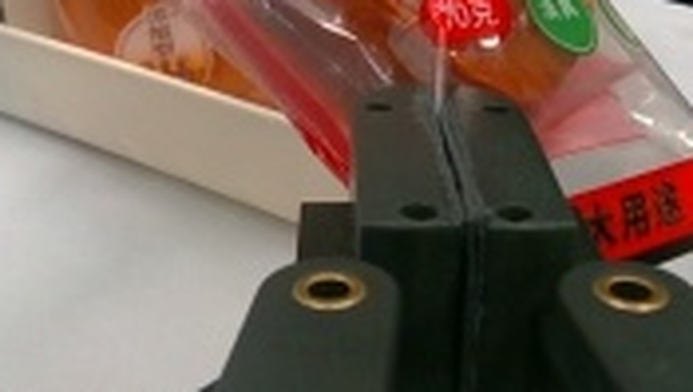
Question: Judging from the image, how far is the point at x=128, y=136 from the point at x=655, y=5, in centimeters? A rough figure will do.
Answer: 29cm.

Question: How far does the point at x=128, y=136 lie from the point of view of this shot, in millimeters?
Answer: 309mm.

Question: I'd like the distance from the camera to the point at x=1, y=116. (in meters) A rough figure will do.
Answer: 0.35m.

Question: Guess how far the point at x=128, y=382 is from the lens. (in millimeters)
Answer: 250mm.

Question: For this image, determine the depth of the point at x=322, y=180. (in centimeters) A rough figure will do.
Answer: 27cm.

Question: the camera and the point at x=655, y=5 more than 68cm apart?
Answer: No.

